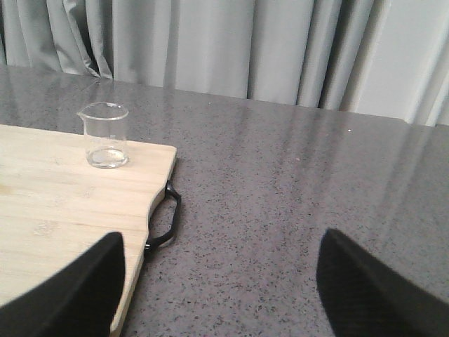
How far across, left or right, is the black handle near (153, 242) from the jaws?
Left by 0.062 m.
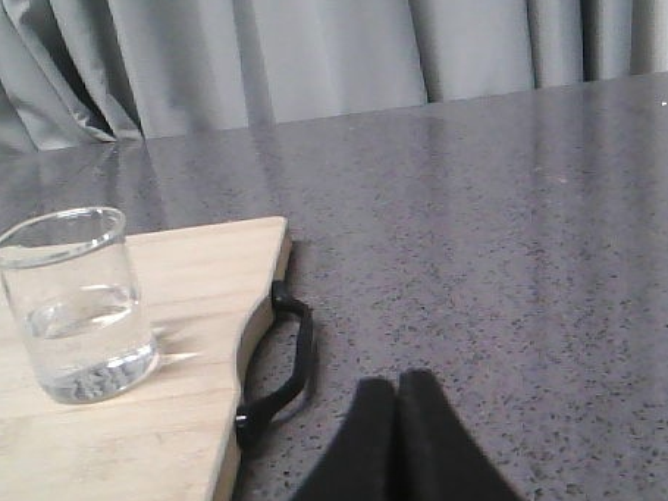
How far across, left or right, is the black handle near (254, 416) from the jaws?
Left by 0.051 m.
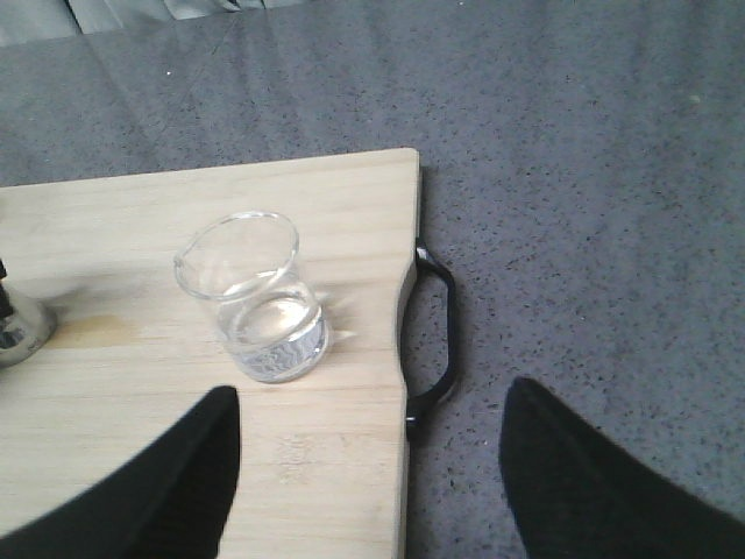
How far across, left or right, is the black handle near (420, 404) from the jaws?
Right by 0.019 m.
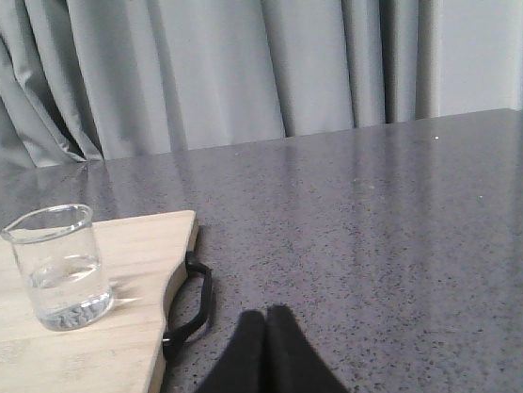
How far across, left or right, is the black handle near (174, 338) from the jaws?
Left by 0.051 m.
